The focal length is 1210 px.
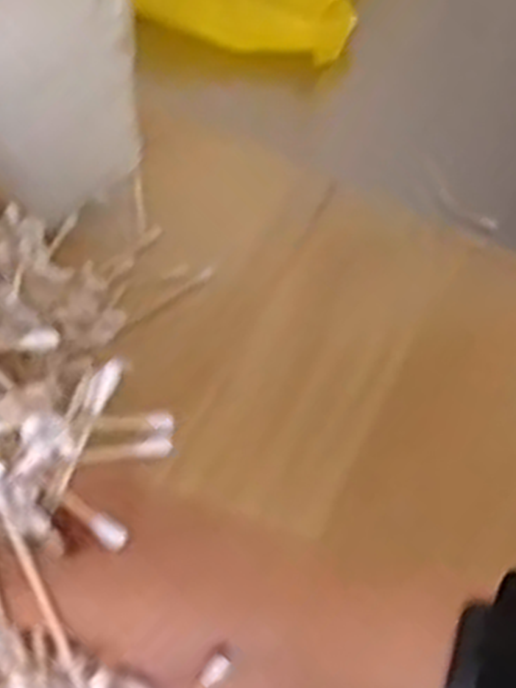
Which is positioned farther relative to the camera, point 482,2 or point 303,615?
point 482,2

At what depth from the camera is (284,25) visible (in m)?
0.784

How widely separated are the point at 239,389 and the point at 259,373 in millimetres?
12

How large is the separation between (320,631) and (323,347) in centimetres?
28.1

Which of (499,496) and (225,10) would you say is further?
(225,10)

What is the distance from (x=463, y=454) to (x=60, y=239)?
0.734 ft

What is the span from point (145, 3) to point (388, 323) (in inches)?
12.71

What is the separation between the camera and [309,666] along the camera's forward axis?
323mm

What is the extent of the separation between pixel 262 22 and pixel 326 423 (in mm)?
320

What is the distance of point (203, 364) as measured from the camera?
0.591 m

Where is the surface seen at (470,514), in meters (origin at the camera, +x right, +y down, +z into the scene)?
(0.098, 0.079, 0.557)

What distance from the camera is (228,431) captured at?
583mm

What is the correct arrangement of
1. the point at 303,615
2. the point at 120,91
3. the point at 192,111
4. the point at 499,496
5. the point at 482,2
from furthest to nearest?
1. the point at 482,2
2. the point at 192,111
3. the point at 120,91
4. the point at 499,496
5. the point at 303,615

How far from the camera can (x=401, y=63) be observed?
38.64 inches

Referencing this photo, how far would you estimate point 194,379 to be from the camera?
0.589 m

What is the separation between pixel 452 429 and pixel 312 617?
10.38 inches

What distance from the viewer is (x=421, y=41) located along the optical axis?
974mm

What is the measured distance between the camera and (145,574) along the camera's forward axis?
0.321m

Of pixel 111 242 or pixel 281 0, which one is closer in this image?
pixel 111 242

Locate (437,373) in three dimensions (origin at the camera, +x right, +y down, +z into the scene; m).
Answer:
(0.085, 0.014, 0.576)

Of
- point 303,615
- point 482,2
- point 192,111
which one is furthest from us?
point 482,2

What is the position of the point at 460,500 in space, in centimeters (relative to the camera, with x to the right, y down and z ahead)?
(9.4, 7.3, 56.0)

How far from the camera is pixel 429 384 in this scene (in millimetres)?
575
